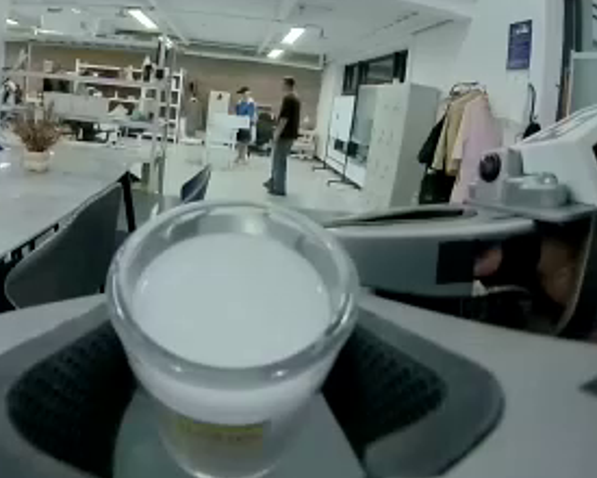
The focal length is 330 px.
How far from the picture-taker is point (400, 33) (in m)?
4.313

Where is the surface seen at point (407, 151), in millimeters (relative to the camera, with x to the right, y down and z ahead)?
(1365, -1024, 3966)

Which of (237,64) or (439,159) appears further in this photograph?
(237,64)

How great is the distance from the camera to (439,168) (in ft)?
10.046

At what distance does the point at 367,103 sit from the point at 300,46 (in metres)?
1.613

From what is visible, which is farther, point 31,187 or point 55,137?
point 55,137

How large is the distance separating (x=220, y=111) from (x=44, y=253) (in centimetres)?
590.8

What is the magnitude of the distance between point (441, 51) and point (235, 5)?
2995 millimetres

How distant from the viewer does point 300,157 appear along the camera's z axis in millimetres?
6927

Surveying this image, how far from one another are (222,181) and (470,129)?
366.5cm

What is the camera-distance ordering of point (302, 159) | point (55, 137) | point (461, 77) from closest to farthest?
point (55, 137)
point (461, 77)
point (302, 159)

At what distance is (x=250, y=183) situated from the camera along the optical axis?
17.425ft

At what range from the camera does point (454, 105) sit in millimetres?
2762

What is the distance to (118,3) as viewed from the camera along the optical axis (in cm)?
376.0

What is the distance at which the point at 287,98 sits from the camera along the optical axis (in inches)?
175.23

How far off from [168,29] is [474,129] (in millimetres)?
5025

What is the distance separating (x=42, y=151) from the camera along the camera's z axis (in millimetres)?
971

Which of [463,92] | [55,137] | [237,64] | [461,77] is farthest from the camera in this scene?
[237,64]

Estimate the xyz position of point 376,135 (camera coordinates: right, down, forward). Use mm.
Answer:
(1126, -1384, 4459)

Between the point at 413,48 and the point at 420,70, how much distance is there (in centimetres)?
39.9

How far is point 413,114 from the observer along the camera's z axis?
3.795m

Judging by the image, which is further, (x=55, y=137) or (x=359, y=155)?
(x=359, y=155)

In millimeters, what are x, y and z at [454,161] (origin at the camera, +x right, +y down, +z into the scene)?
(1424, -624, 2867)
